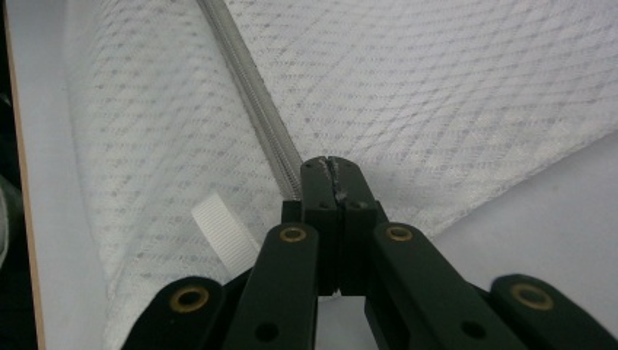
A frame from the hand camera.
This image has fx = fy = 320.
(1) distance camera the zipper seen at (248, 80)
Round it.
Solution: 14 cm
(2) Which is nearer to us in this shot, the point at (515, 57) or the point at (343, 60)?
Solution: the point at (515, 57)
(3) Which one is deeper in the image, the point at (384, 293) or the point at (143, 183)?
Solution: the point at (143, 183)
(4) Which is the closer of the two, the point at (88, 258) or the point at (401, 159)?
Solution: the point at (401, 159)
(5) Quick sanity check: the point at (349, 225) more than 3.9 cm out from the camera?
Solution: yep
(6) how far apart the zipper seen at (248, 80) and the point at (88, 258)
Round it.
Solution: 10 cm
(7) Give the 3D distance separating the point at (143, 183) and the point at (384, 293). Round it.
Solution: 9 cm
